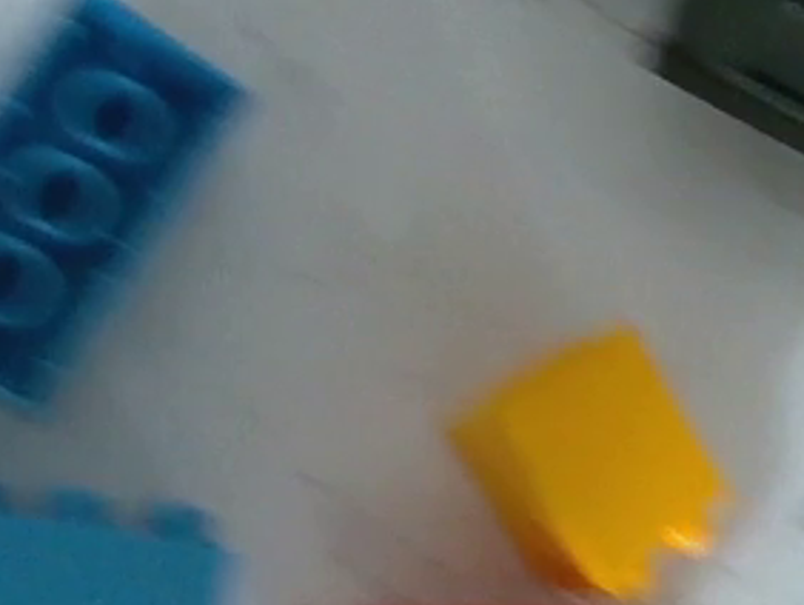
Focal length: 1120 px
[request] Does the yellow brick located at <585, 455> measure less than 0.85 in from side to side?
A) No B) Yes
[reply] A
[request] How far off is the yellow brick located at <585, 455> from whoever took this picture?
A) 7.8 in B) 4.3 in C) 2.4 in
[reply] A
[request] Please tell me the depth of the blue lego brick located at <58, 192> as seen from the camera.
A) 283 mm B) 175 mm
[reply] B
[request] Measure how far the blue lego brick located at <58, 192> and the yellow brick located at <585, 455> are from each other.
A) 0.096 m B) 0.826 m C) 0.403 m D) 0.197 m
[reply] A
